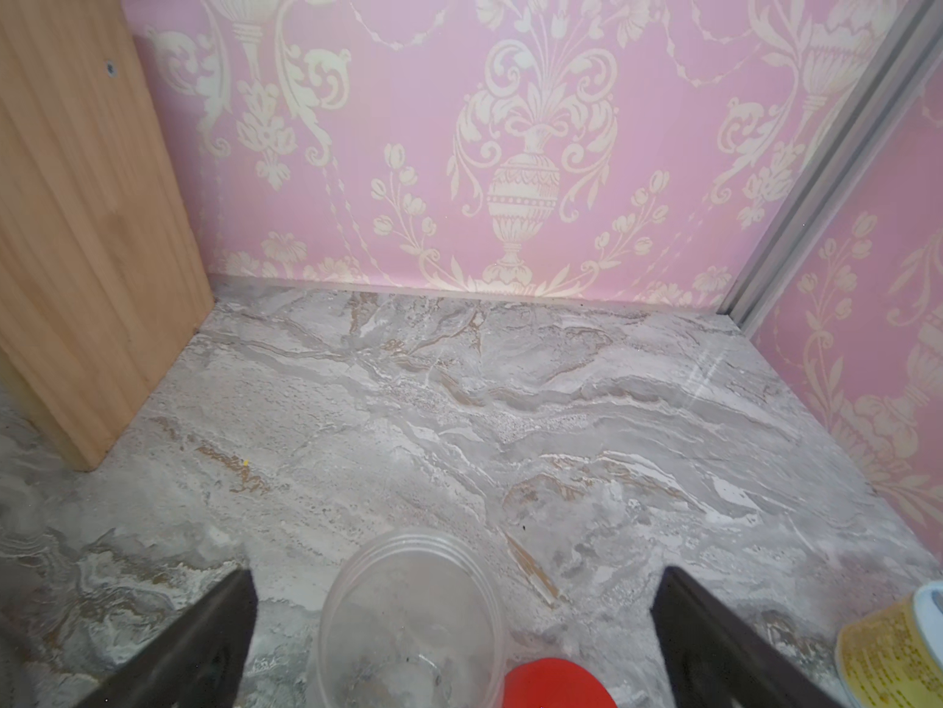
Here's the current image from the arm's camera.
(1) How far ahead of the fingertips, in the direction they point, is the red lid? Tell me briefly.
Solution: 49mm along the approach axis.
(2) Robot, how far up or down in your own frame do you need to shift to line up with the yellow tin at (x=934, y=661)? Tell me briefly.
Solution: A correction of 132mm down.
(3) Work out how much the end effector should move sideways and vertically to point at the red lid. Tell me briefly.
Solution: That's 52mm to the right and 144mm down.
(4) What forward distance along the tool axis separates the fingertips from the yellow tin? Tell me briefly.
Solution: Still 60mm.
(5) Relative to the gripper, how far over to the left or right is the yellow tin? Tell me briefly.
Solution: Estimate: 243mm to the right.
